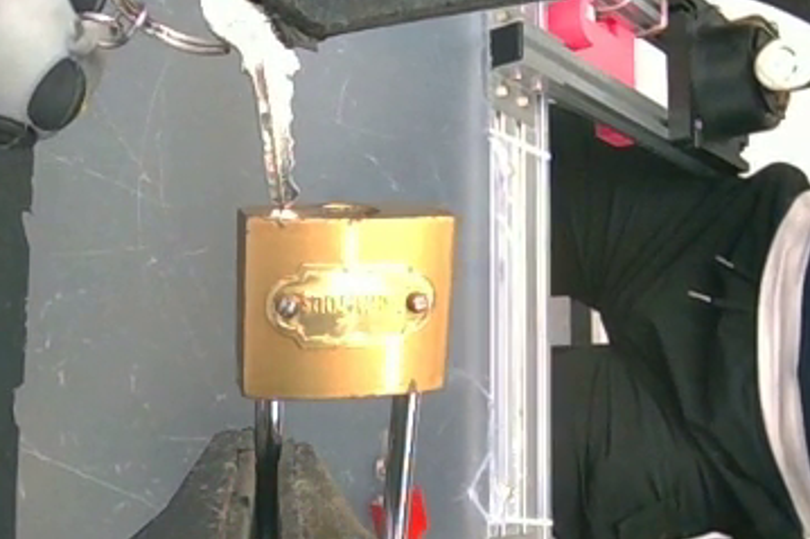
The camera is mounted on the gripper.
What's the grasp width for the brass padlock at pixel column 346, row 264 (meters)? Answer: 0.029 m.
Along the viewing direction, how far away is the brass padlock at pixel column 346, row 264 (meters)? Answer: 0.130 m.
